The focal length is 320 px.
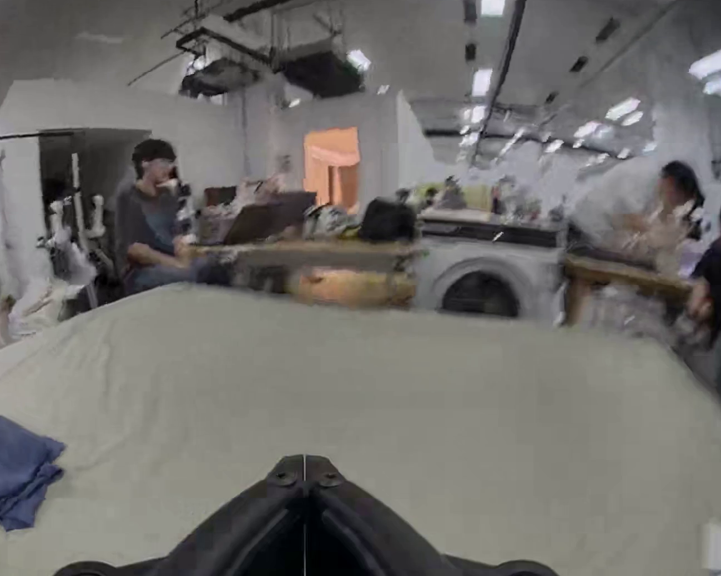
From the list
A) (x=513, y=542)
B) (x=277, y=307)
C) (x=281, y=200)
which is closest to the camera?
(x=513, y=542)

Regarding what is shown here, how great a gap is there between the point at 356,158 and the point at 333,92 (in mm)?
1428

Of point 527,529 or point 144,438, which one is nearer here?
point 527,529

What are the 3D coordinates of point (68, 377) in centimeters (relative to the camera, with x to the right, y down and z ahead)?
(-63.4, 18.6, 46.6)

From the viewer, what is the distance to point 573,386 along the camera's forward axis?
0.572 m

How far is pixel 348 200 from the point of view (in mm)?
6256

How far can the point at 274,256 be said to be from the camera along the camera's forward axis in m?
1.325

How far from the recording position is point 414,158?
6.835 m

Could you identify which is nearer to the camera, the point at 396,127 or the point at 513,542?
the point at 513,542

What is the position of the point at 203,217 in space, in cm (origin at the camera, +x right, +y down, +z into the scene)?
(-233.7, -113.6, 432.9)

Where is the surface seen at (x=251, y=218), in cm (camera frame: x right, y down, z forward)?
(-45.6, -30.4, 127.5)

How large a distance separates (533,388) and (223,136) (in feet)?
21.108

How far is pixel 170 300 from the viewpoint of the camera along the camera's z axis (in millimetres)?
1035

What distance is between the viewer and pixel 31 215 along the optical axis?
227.3 centimetres

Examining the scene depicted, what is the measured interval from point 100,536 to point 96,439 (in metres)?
0.195

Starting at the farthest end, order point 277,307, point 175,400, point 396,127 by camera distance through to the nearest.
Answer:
point 396,127 > point 277,307 > point 175,400

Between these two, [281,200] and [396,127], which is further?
[396,127]

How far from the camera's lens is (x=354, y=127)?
5784 millimetres

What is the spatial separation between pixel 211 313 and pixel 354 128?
586.9cm

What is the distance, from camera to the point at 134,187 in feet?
4.268

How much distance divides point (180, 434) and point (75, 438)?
0.629 feet

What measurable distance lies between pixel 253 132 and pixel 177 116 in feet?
5.295

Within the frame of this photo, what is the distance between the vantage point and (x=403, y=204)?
1247 mm
